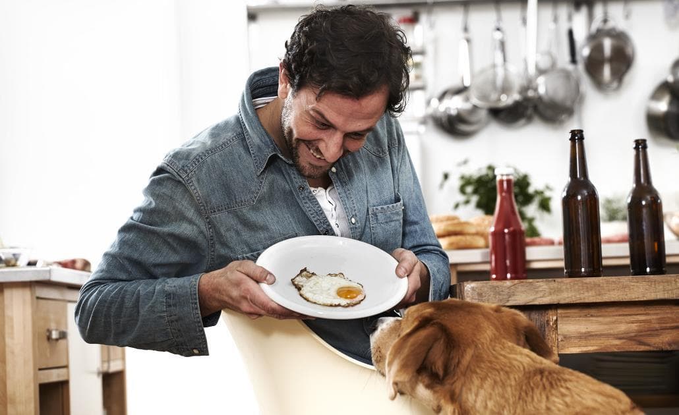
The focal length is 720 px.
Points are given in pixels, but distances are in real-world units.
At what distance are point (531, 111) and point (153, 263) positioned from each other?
12.4 ft

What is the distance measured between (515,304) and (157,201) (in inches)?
32.2

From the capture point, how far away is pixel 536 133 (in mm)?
4992

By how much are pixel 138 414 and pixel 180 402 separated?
211 millimetres

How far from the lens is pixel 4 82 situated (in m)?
3.64

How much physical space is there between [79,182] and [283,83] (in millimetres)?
2384

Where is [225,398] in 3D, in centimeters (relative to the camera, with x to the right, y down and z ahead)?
(-54, 90, 342)

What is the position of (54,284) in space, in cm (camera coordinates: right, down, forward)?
(-99, 27, 252)

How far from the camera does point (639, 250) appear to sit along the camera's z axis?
182 cm

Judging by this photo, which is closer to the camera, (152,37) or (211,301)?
(211,301)

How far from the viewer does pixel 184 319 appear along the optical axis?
1564mm

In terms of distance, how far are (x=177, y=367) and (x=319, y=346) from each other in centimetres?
225

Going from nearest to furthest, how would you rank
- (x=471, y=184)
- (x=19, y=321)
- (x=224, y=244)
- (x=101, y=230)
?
(x=224, y=244) < (x=19, y=321) < (x=101, y=230) < (x=471, y=184)

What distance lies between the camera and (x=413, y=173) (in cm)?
205

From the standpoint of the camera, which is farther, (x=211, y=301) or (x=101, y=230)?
(x=101, y=230)

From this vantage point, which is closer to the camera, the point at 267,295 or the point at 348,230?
the point at 267,295

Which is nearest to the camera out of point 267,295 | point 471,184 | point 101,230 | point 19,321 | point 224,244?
point 267,295

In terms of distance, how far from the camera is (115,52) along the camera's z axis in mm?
3869

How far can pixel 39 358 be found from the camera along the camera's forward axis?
7.64 feet

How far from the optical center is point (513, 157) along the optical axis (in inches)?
197

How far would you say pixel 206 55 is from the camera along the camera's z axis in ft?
12.8

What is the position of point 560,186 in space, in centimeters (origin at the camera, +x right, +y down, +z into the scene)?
(154, -14, 504)

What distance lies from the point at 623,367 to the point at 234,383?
1.69 m
